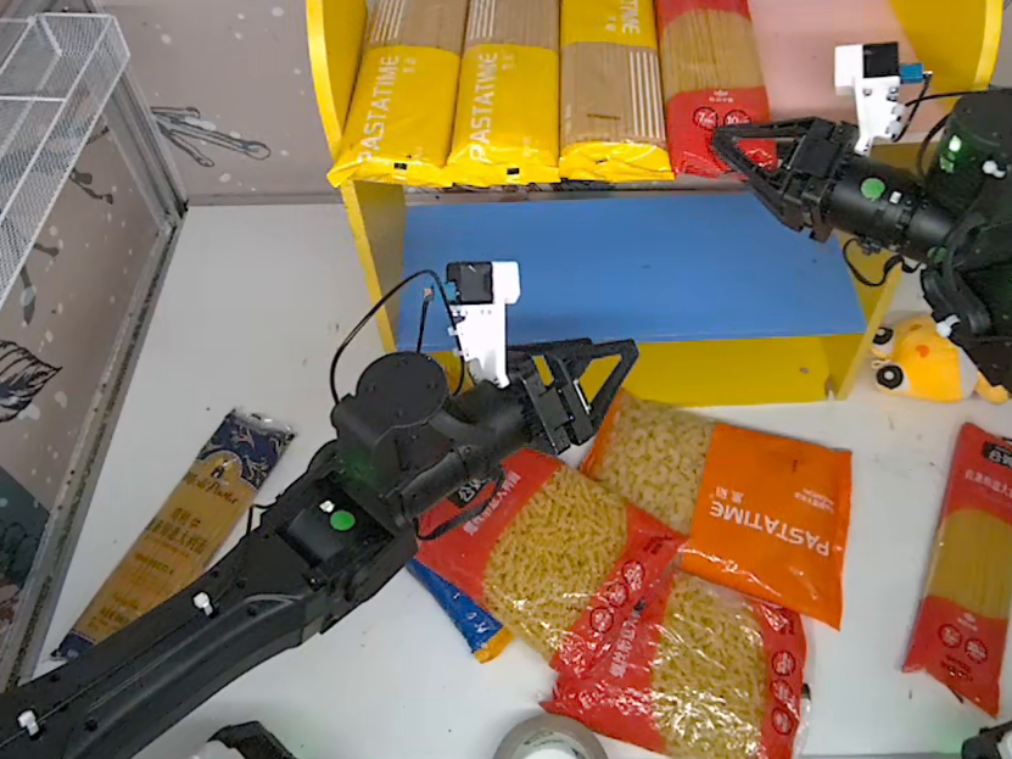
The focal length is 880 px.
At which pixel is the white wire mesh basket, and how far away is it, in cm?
(23, 134), 86.9 cm
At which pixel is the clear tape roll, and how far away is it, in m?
(564, 726), 0.764 m
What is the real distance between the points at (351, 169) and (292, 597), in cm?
30.6
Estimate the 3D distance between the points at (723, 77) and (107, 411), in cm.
83.6
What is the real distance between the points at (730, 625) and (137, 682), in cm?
54.2
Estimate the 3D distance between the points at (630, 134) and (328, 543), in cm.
36.5
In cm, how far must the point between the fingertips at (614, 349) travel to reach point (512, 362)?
9.5
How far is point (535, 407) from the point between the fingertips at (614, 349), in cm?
11.0
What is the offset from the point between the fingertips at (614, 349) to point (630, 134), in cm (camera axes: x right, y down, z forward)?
1.1, -16.6, -1.2
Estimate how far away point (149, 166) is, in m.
1.20
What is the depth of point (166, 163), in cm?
123.1
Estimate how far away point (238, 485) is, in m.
0.93
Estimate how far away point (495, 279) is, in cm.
63.9
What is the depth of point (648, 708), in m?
0.77
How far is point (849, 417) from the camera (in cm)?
101.1
